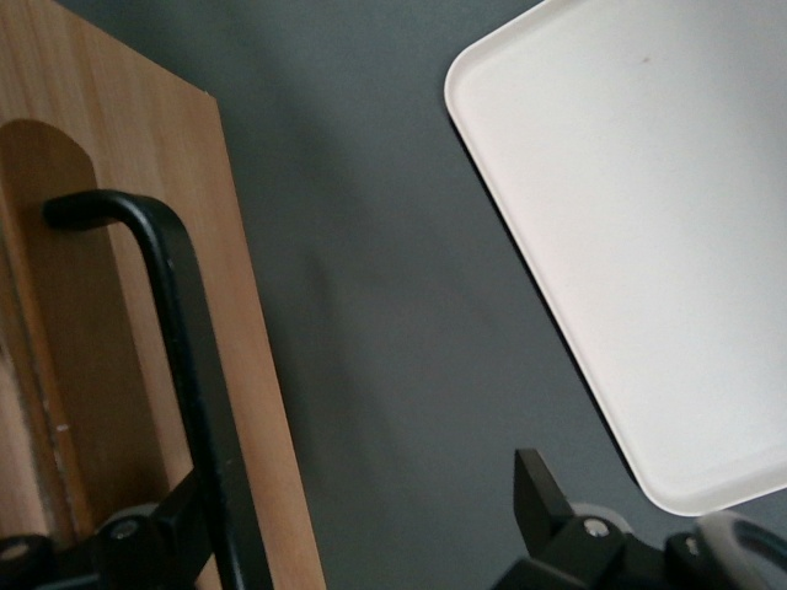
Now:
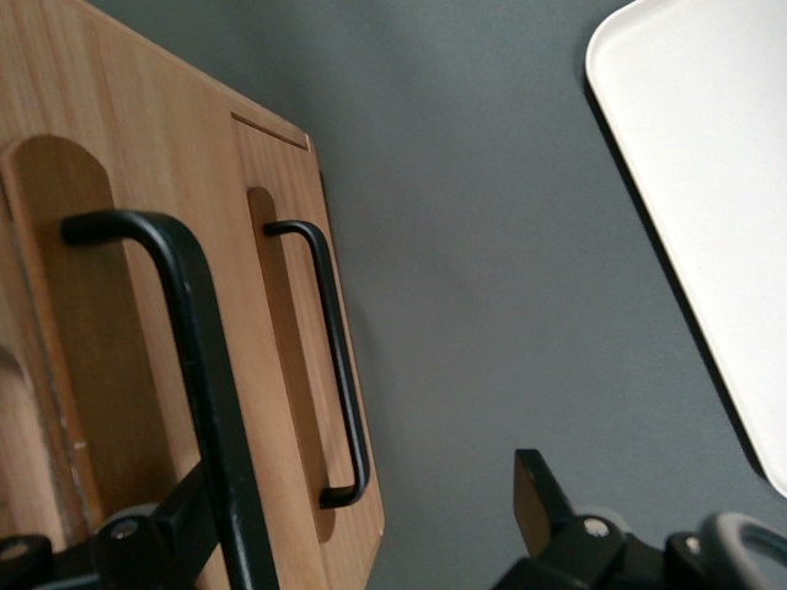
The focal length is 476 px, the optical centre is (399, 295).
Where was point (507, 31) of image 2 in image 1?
[375, 67]
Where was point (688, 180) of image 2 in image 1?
[548, 201]
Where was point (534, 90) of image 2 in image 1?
[402, 121]
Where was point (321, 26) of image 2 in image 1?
[207, 67]
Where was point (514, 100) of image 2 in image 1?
[385, 130]
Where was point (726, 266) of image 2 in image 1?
[588, 281]
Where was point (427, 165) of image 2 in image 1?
[308, 194]
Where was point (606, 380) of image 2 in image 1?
[486, 395]
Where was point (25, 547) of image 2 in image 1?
on the gripper
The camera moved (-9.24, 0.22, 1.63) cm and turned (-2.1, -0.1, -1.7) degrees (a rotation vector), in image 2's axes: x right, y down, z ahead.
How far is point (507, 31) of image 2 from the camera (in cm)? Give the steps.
In image 1: (375, 67)
Lens distortion: small
Corrected for the turn = (375, 67) rotated by (2.1, 0.1, 1.7) degrees = (383, 45)
Disparity in x = 383 − 507 = -124 px
Pixels from centre = 383 − 399 = -16 px
Depth = (focal length × move right − pixels from centre × move ahead) ÷ disparity = (476 × (-9.24) − (-16) × 1.63) ÷ (-124) = (-4398.24 − (-26.08)) ÷ (-124) = -4372.16 ÷ (-124) = 35.3 cm
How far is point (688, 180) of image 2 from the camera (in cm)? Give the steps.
In image 1: (548, 201)
Lens distortion: small
Corrected for the turn = (548, 201) rotated by (2.1, 0.1, 1.7) degrees = (553, 187)
Disparity in x = 553 − 688 = -135 px
Pixels from centre = 553 − 399 = 154 px
Depth = (focal length × move right − pixels from centre × move ahead) ÷ disparity = (476 × (-9.24) − 154 × 1.63) ÷ (-135) = (-4398.24 − 251.02) ÷ (-135) = -4649.26 ÷ (-135) = 34.4 cm
